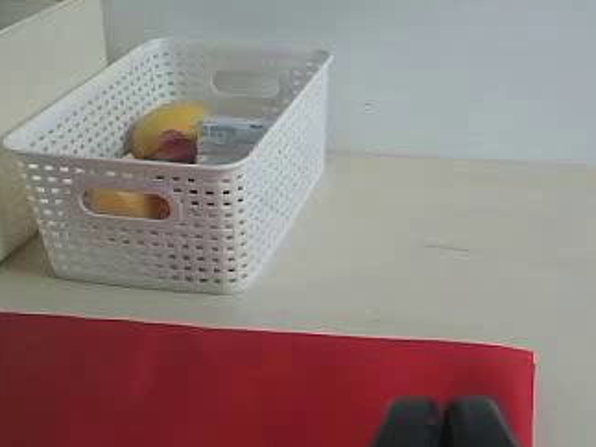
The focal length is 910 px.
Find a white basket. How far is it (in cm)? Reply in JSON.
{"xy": [237, 209], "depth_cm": 51.9}
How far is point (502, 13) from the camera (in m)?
0.66
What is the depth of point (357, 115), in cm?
71.2
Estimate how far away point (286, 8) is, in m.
0.67
